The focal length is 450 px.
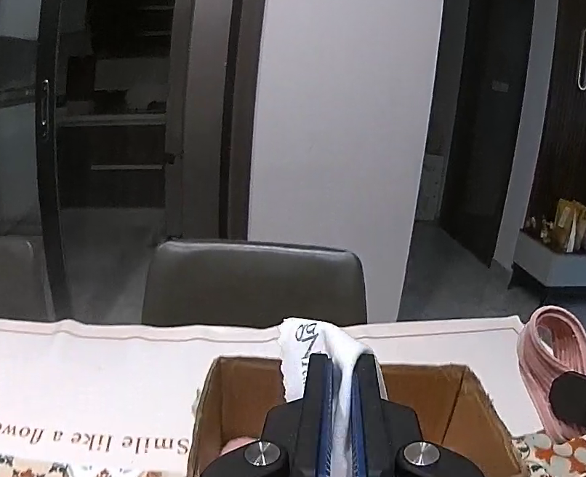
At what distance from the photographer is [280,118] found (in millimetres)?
1388

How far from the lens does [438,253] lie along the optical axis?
10.169 ft

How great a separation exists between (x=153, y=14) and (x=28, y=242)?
299.6cm

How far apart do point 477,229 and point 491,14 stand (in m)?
1.662

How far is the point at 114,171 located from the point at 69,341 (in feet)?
9.377

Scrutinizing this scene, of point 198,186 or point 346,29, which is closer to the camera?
point 346,29

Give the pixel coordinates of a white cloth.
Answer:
(348,355)

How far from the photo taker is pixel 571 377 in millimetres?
135

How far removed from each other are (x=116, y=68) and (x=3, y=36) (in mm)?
2121

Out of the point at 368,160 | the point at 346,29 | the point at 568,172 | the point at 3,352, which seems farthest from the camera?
the point at 568,172

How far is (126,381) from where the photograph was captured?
54.8 cm

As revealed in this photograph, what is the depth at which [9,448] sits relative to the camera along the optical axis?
40.0 centimetres

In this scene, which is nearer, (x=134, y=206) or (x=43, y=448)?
(x=43, y=448)

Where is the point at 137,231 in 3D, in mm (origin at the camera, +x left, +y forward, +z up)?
(1080, 2978, 55)

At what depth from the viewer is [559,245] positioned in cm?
219.5

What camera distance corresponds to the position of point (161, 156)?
320.7cm

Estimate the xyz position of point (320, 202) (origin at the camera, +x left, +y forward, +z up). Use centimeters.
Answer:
(-9.1, 150.4, 12.0)

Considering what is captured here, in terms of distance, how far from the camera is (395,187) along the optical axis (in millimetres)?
1516
